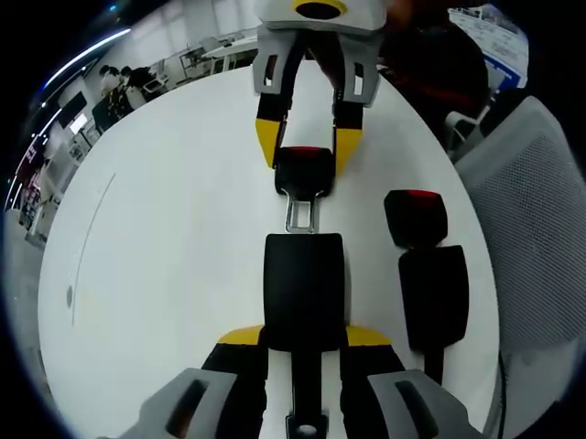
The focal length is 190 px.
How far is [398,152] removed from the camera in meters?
0.204

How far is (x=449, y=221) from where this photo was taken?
0.162 meters

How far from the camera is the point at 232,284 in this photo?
14.3 cm

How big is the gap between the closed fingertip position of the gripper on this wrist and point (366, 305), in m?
0.048

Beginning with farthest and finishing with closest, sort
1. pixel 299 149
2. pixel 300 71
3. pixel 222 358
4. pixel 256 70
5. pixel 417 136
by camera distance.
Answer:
pixel 300 71 → pixel 417 136 → pixel 299 149 → pixel 256 70 → pixel 222 358

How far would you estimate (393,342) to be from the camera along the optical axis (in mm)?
119

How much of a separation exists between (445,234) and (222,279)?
18.7 centimetres

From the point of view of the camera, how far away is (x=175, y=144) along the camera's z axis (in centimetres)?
23.2

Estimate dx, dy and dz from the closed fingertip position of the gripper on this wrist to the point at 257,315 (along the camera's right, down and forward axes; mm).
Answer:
(-37, 2, 17)

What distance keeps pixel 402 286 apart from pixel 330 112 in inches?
9.86

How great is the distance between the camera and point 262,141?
0.469ft

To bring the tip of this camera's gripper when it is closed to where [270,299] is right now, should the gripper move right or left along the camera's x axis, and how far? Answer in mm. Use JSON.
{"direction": "left", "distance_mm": 22}

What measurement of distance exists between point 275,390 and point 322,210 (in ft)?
0.502

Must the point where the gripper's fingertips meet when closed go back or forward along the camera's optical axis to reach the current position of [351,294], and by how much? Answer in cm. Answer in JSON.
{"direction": "forward", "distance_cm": 2.2}

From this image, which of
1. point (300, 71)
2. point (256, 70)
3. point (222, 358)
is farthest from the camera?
point (300, 71)

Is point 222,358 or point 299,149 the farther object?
point 299,149

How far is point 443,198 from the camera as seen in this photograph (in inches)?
6.84

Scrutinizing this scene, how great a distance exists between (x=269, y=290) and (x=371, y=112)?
11.45 inches

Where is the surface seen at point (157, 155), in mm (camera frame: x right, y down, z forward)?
(-230, -126, 227)

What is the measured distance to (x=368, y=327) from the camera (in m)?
0.126

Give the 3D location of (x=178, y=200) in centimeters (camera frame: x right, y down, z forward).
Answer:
(-13.8, -3.7, 18.2)

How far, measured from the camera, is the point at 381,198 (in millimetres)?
174

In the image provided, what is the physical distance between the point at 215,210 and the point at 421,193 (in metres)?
0.187

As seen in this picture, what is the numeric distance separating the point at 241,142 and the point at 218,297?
0.185 meters

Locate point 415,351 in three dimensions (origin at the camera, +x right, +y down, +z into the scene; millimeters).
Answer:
(89, 93, 114)

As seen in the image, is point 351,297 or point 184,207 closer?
point 351,297
